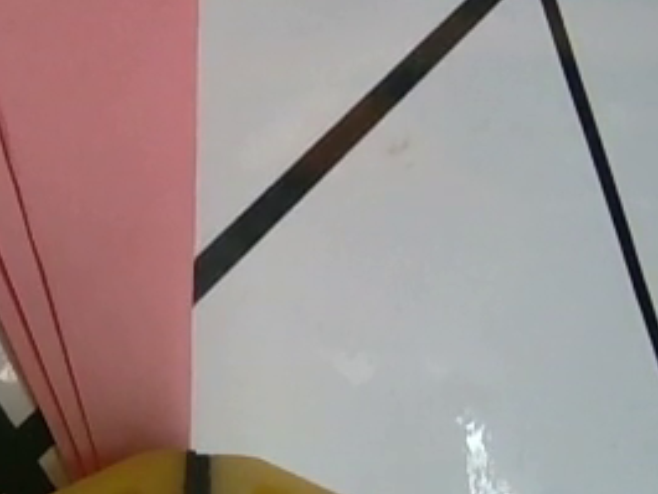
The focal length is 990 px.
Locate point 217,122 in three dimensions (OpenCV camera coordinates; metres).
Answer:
(-0.011, -0.013, 0.100)

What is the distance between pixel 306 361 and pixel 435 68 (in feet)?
0.135

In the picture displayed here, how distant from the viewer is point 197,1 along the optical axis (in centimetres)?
9.6

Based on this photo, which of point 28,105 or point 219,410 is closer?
point 28,105

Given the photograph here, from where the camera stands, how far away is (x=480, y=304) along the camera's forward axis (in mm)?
137

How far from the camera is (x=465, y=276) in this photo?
134mm

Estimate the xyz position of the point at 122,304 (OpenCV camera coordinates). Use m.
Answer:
(-0.019, 0.005, 0.092)

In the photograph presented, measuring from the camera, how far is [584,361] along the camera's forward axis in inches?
6.27

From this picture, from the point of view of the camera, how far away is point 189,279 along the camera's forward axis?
0.098 m

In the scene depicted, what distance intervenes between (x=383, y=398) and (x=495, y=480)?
0.029 metres

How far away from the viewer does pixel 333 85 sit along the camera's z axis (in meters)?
0.112

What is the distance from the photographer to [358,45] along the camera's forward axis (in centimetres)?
11.5

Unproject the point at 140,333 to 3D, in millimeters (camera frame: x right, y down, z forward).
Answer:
(-18, 8, 93)

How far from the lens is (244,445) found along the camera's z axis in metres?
0.106

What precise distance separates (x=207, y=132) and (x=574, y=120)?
7.3cm

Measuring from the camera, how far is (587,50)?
6.06 inches

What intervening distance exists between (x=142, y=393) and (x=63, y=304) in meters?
0.013

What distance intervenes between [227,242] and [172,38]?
0.022 metres

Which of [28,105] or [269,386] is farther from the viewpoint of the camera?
[269,386]
